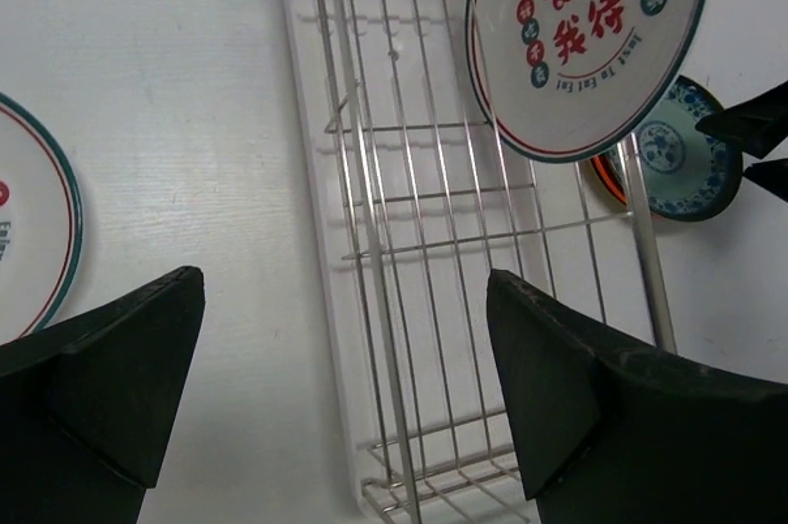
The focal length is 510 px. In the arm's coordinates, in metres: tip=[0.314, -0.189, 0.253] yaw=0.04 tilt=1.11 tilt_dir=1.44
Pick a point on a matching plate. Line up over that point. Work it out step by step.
Matching plate: pixel (5, 218)
Spot straight below the gripper: (247, 304)
Offset right in the picture ≈ -0.156 m
Offset up in the picture ≈ 0.051 m
Picture right, in the arm's axes = (cos(yaw), sin(yaw)) = (cos(0.04), sin(0.04)) = (0.999, 0.040)
Picture up, in the arm's axes = (-sin(yaw), cos(yaw)) = (-0.040, 0.999)
Move = offset right · picture right + offset up · picture up = -0.156 · (0.999, 0.040) + 0.051 · (-0.040, 0.999) = (-0.158, 0.045) m
Goal = tip + move = (0.314, -0.189) + (-0.158, 0.045) = (0.156, -0.144) m
Length of the move = √((-0.158)² + 0.045²) = 0.164 m
Lined up to begin with (within 0.02 m)? 0.164 ≥ 0.02, so no
